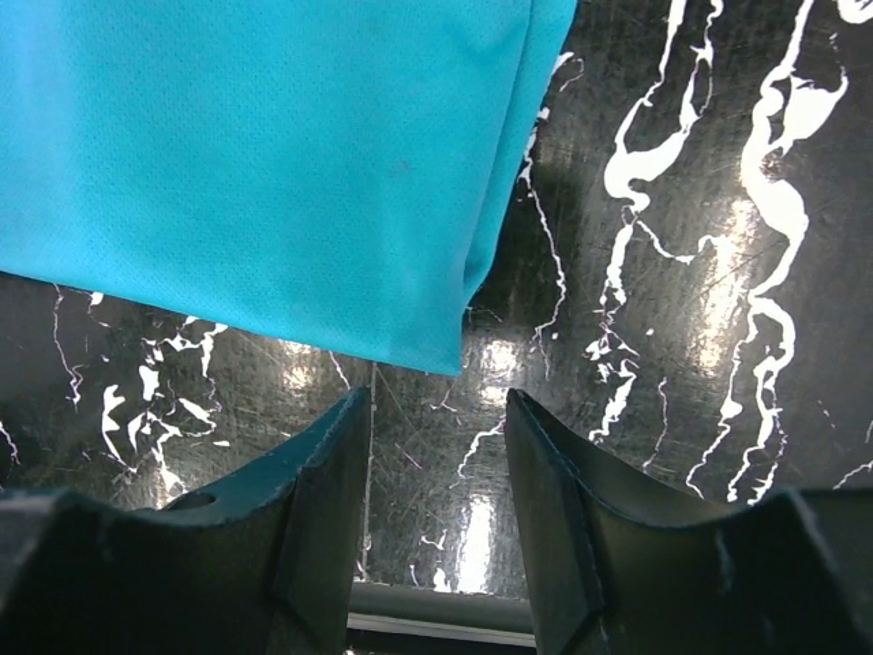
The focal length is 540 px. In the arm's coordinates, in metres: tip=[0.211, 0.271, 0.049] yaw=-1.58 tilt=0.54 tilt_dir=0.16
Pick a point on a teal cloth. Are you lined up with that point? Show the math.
Teal cloth: at (289, 169)
Where the gripper would land: (444, 369)
Gap right in the image ≈ -0.044 m
Gap up in the image ≈ 0.062 m
Image right, in the arm's axes = (cos(yaw), sin(yaw)) = (cos(-1.58), sin(-1.58)) = (-0.009, -1.000)
Image up, in the arm's axes = (-sin(yaw), cos(yaw)) = (1.000, -0.009)
Move = gap right × image right + gap up × image up = -0.044 × (-0.009, -1.000) + 0.062 × (1.000, -0.009) = (0.062, 0.043) m
New position = tip + move = (0.211, 0.271) + (0.062, 0.043) = (0.273, 0.314) m
Distance to move = √(0.062² + 0.043²) = 0.075 m
Lined up (within 0.02 m)? 0.075 ≥ 0.02, so no
